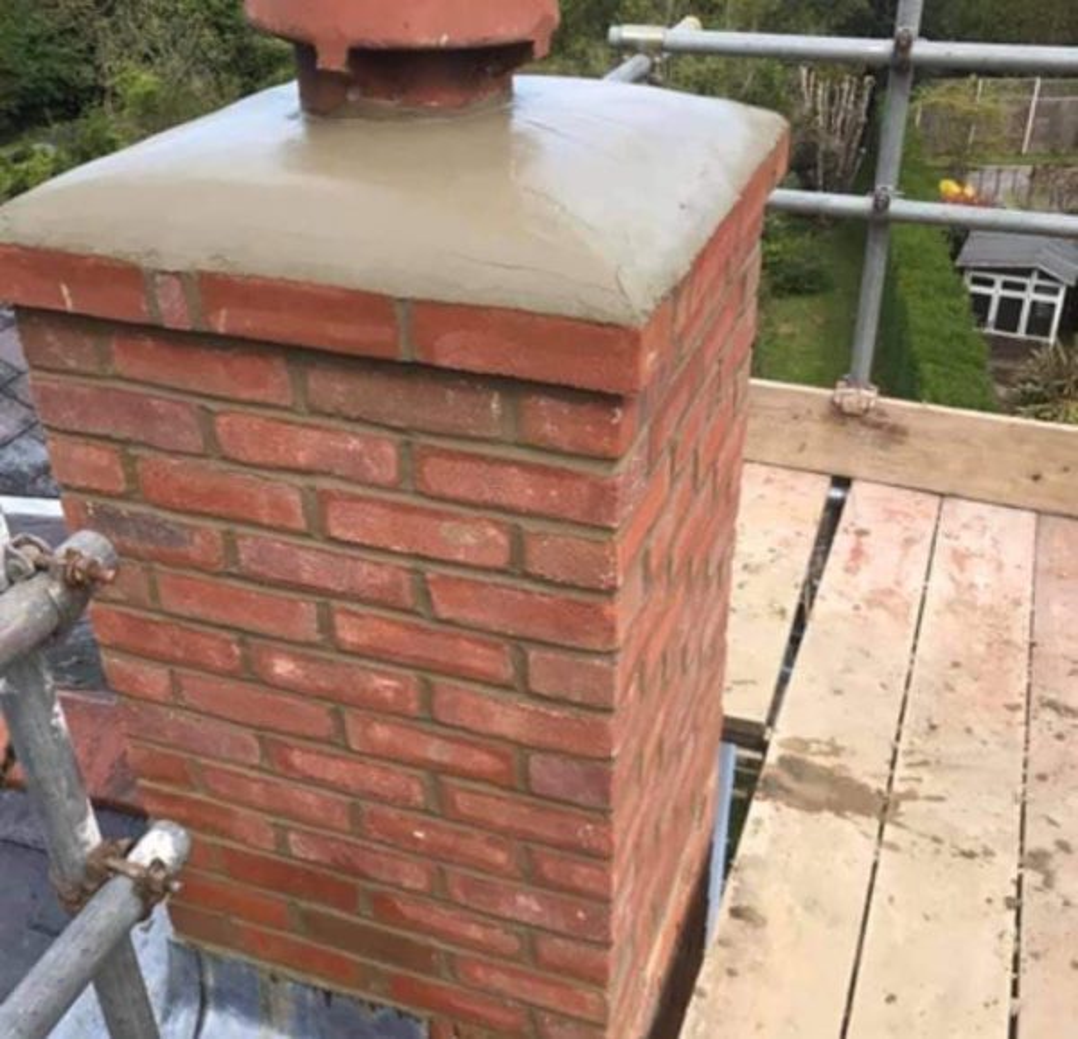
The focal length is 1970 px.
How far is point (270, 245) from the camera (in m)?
1.763
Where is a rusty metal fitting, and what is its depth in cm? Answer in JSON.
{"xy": [117, 867], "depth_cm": 179.8}
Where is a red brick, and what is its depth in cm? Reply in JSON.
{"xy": [532, 347], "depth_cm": 171.6}
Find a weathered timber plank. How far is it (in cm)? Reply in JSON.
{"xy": [821, 786], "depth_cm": 267.2}
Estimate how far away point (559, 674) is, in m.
1.882
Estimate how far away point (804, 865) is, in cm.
253.0
